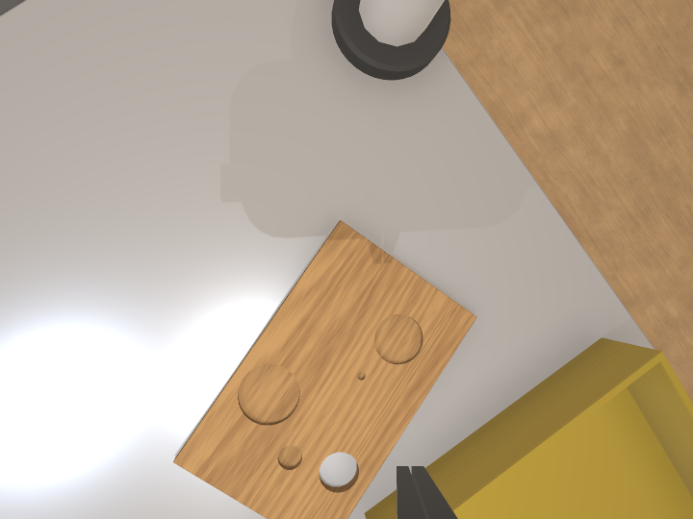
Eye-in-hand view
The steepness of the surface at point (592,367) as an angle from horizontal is 90°.
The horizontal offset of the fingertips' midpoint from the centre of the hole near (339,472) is 3.3 in.
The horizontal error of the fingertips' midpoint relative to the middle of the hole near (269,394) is 2.1 in.
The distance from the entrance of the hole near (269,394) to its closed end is 0.2 in.
